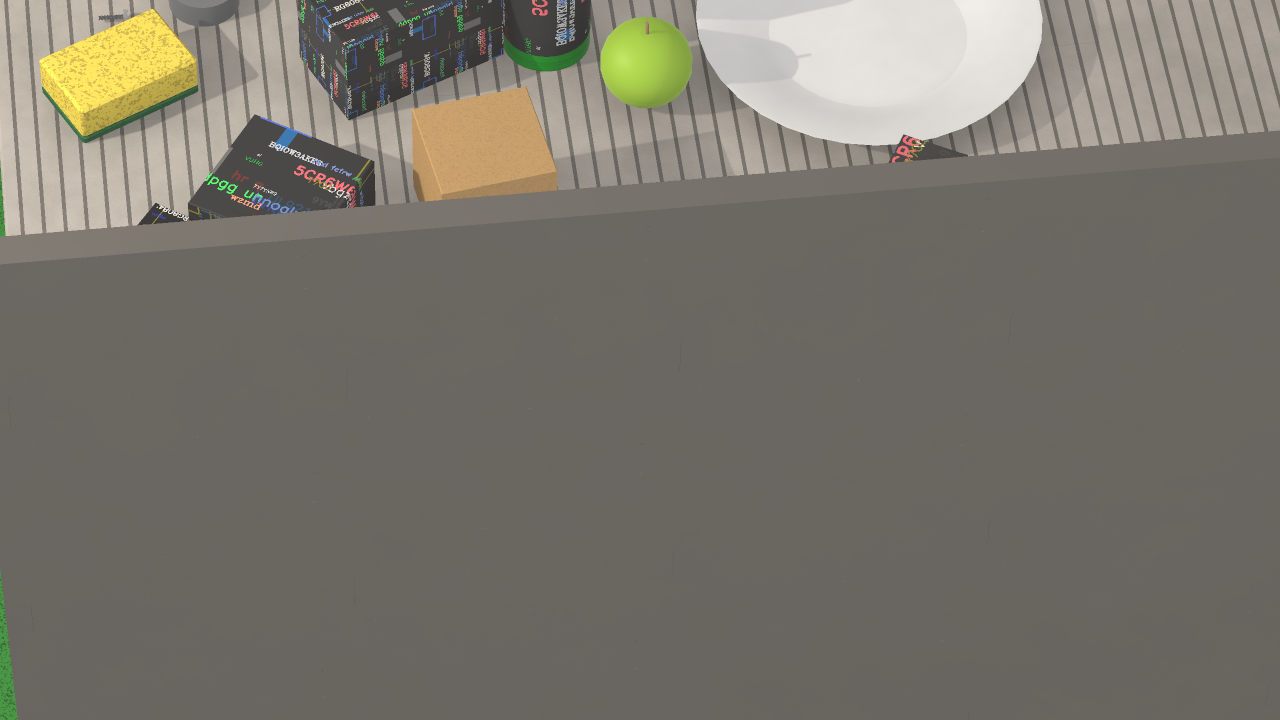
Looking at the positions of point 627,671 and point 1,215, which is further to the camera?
point 1,215

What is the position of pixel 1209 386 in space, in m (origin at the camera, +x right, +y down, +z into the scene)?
(0.331, 0.015, 3.210)

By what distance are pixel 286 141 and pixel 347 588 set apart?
535mm

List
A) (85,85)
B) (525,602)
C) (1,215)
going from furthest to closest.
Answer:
(1,215), (85,85), (525,602)

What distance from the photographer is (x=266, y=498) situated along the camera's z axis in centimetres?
318.0

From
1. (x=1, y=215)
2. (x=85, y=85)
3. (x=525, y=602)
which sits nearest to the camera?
(x=525, y=602)

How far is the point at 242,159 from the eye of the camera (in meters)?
3.694

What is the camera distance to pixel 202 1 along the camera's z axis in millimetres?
3829

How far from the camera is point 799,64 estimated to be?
3.821 metres

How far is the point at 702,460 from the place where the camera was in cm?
320.4

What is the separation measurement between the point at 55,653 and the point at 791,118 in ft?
2.474

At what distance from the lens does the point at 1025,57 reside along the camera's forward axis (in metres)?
3.808

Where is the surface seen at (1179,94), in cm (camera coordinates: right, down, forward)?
(37.2, -18.3, 381.5)

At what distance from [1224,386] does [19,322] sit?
70.4 centimetres

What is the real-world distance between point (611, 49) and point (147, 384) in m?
0.759

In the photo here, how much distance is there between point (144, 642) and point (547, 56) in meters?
0.694

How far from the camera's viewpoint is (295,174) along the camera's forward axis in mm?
3686

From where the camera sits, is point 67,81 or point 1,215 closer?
point 67,81

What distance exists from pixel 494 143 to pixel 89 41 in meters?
0.312

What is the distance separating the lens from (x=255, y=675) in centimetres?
330.8

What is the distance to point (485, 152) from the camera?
3664 mm

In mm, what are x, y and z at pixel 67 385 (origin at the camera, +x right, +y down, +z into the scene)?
(-319, 14, 3081)
